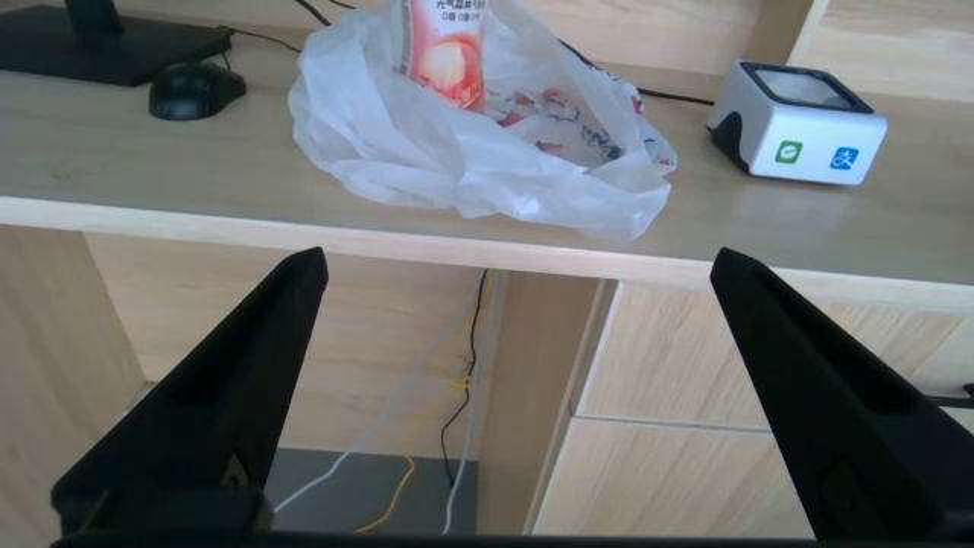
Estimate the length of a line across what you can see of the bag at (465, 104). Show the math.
Actual size: about 27.0 cm
Edges: (298, 78), (661, 135)
Apparent size = sqrt((661 - 298)^2 + (135 - 78)^2) = 367 px
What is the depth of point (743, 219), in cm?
34.4
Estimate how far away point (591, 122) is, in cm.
42.1
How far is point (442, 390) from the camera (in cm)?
106.3
